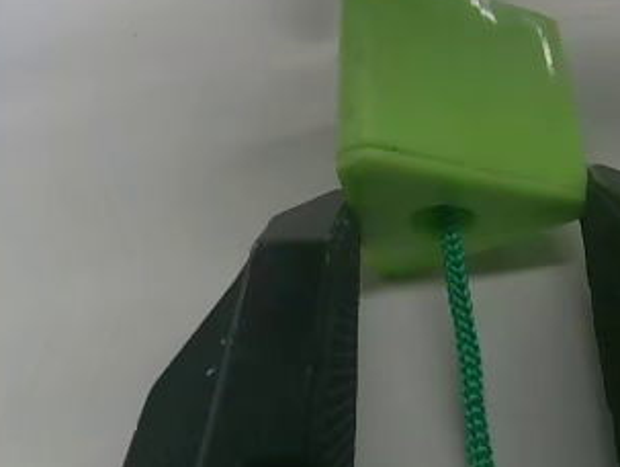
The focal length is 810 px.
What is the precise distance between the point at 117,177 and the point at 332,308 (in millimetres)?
67

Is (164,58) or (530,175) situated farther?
(164,58)

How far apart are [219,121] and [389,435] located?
0.059 metres

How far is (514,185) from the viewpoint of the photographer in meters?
0.089

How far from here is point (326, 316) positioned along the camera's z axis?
2.84 inches

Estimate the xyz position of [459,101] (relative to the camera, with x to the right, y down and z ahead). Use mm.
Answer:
(17, -15, 92)

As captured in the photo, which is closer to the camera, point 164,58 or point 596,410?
point 596,410

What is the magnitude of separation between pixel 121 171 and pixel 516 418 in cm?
7.2

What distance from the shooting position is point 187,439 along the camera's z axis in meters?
0.067

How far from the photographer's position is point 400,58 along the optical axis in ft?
0.304

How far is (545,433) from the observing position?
9.4 cm

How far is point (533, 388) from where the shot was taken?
0.097 meters

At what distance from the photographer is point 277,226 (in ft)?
0.285

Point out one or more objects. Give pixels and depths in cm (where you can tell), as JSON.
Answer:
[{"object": "lime green block", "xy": [461, 125], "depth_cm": 9.0}, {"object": "green lace", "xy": [471, 400]}]

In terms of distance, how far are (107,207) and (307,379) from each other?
0.071m

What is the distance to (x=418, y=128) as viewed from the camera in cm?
8.8

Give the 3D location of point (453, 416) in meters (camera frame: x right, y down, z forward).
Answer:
(0.017, 0.021, 0.097)
